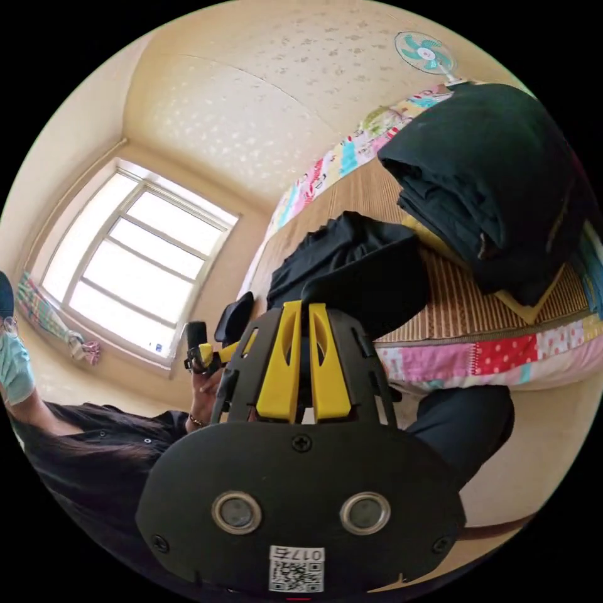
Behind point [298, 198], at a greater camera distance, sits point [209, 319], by 0.370 m.
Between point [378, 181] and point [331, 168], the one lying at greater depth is point [331, 168].
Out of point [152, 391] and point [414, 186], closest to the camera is point [414, 186].
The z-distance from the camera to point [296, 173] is 1.347 m.
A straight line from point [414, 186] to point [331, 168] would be 0.931 m long.
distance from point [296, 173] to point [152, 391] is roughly 2.351 m
